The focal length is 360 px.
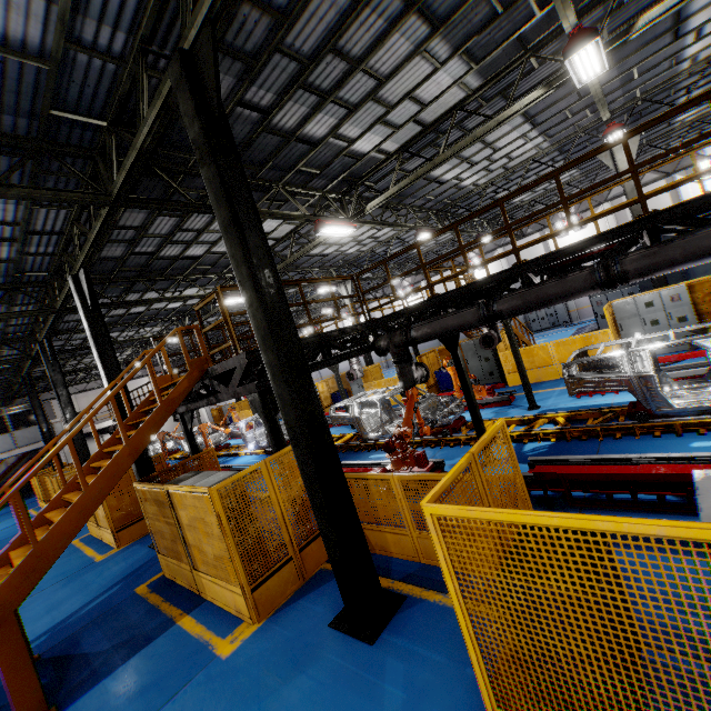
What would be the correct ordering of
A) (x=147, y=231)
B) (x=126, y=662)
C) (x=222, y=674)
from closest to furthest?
(x=222, y=674)
(x=126, y=662)
(x=147, y=231)

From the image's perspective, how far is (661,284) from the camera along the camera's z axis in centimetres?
1357

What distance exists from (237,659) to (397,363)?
6.15m

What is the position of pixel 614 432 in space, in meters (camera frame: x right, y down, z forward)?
(5.71, 1.70, 7.82)

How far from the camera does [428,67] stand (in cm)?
810

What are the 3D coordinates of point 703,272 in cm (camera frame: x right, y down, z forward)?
(1650, -392, 1684)

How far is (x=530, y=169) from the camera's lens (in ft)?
56.2

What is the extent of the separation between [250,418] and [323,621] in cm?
1408

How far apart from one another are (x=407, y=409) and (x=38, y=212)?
10.4 meters

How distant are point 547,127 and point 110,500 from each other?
19.7m

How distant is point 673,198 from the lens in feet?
78.0

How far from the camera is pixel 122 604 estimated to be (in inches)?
294

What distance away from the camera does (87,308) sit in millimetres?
9961

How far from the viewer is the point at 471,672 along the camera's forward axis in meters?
3.73

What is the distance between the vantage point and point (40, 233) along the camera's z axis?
374 inches

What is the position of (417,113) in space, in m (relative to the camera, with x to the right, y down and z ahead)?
(1.67, -6.55, 9.63)

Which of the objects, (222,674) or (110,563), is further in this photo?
(110,563)

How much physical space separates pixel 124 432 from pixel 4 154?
5.71 metres

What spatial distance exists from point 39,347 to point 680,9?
78.7ft

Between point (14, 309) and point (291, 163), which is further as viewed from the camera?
point (14, 309)

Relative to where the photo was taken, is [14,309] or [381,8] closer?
[381,8]

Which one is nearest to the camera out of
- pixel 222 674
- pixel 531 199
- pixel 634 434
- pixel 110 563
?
pixel 222 674

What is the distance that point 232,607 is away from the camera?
5.98m
